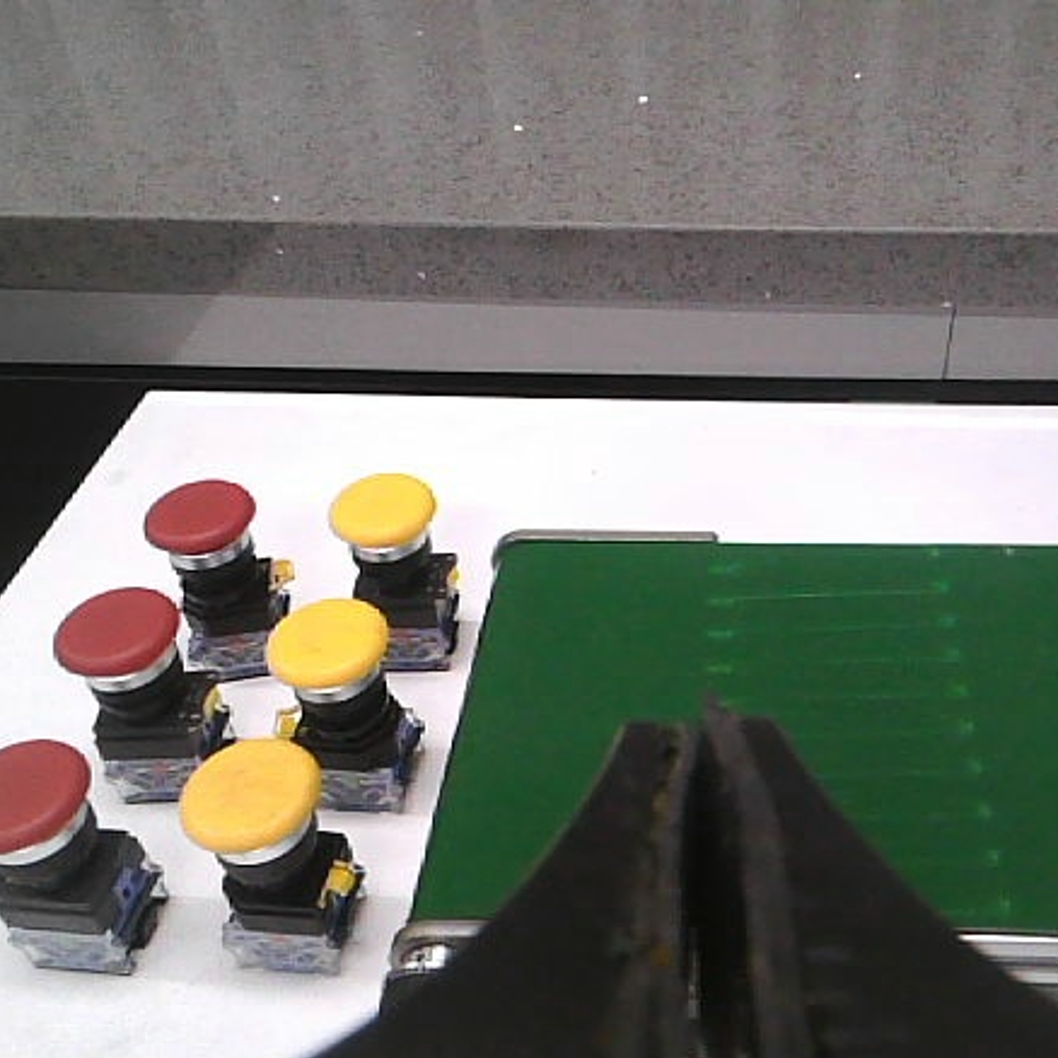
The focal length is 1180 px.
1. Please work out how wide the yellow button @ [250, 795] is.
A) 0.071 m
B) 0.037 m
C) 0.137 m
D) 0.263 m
B)
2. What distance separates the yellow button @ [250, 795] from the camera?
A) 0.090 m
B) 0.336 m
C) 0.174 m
B)
